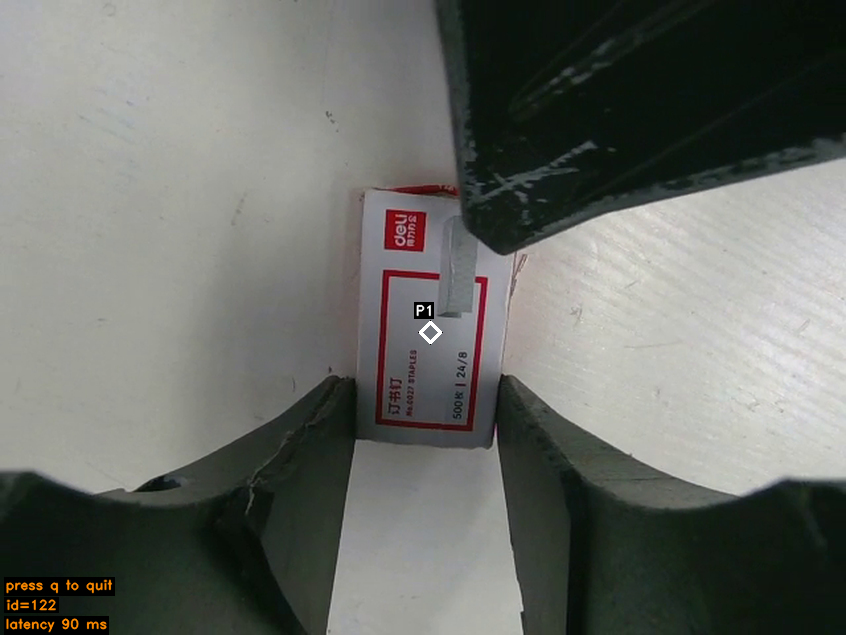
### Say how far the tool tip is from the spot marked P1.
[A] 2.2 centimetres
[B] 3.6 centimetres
A

